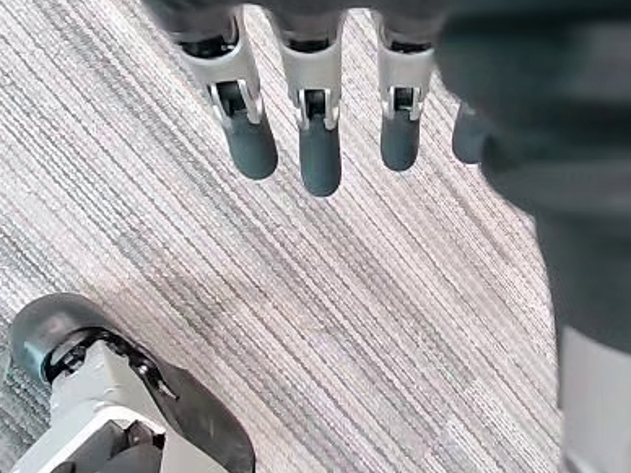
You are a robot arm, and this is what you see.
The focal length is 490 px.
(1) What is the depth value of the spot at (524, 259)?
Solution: 18.7 inches
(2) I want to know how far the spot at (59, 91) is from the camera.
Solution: 15.5 inches
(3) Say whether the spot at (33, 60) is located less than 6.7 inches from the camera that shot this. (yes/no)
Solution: no
